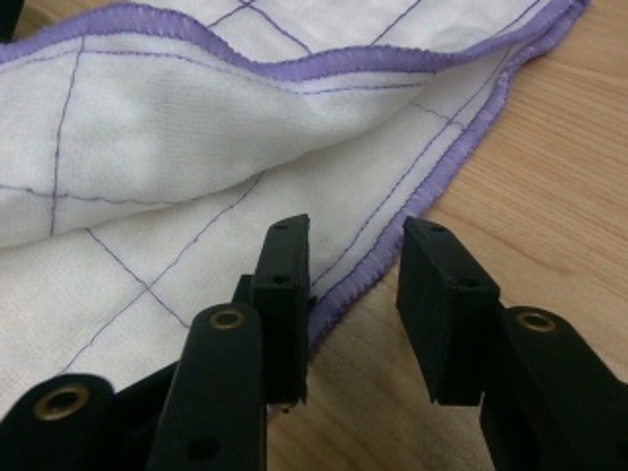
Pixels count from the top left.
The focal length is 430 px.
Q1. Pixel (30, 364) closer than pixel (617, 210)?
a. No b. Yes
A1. b.

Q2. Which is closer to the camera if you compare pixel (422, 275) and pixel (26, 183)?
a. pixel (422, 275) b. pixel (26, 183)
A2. a.

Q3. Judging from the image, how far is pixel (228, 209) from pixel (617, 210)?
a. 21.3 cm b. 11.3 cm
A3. b.

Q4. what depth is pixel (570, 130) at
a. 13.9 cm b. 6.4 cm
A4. a.

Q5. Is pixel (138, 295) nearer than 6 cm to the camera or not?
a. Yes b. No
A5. b.

